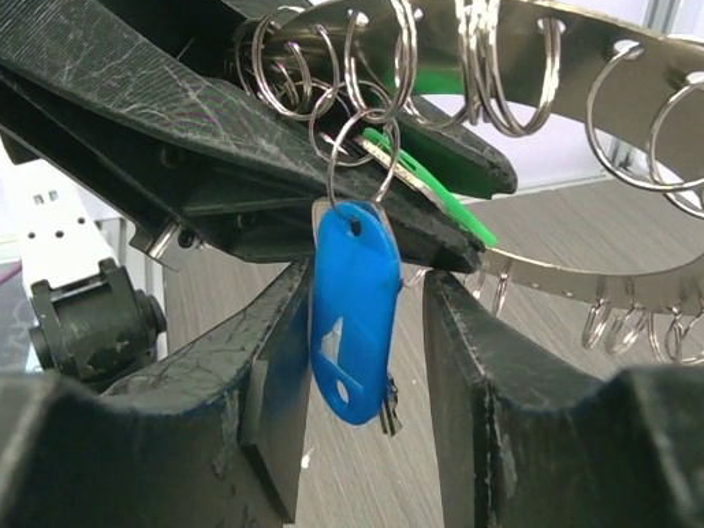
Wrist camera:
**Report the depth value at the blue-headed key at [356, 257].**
0.111 m from the camera.

